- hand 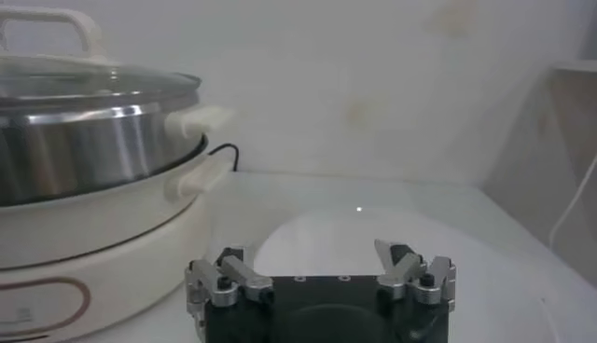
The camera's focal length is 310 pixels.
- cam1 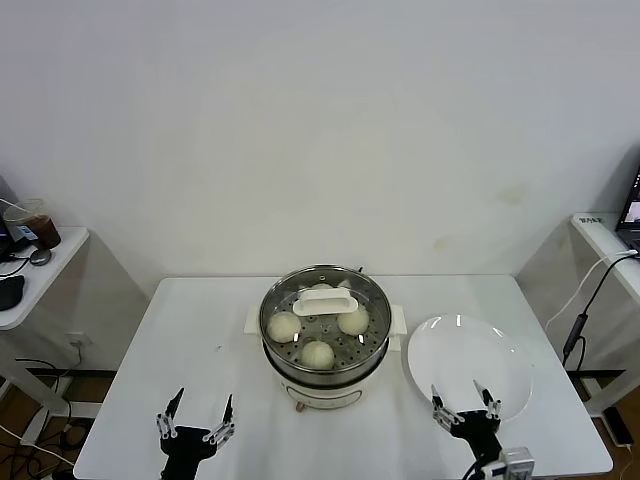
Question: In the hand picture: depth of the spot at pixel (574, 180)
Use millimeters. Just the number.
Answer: 651

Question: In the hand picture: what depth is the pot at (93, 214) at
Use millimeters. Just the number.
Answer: 242

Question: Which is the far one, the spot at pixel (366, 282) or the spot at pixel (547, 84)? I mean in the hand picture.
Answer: spot at pixel (547, 84)

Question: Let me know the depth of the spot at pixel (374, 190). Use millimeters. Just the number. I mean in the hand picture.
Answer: 616

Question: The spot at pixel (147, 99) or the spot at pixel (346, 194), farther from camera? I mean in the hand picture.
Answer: spot at pixel (346, 194)

